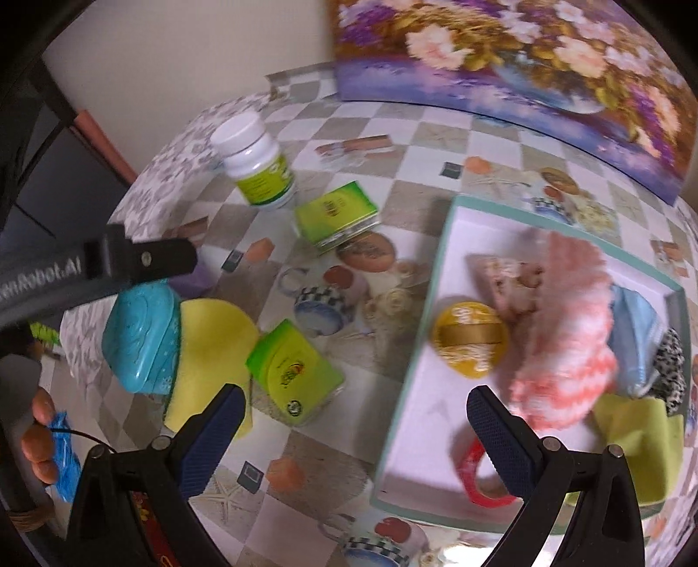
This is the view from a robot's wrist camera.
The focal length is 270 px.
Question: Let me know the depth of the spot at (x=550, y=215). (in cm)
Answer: approx. 20.1 cm

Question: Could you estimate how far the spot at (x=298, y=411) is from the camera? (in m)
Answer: approx. 0.163 m

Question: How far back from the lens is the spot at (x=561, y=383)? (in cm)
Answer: approx. 10.4 cm

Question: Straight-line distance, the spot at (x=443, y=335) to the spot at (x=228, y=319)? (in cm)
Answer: approx. 14.4 cm

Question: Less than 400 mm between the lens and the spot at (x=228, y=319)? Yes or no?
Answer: yes

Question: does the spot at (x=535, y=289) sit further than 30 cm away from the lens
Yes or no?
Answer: no

